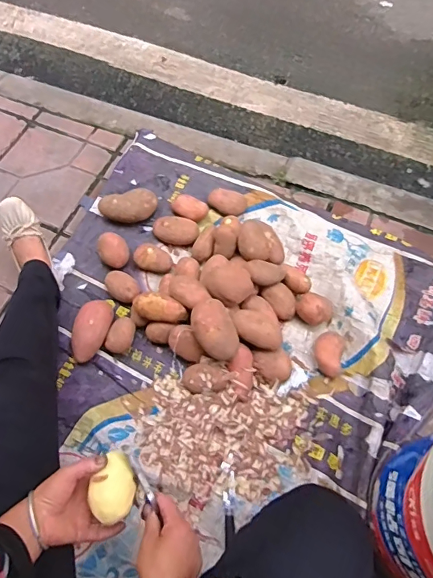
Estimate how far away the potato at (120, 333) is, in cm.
99.7
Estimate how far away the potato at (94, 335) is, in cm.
100.9
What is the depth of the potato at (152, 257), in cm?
109.0
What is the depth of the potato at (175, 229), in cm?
112.5
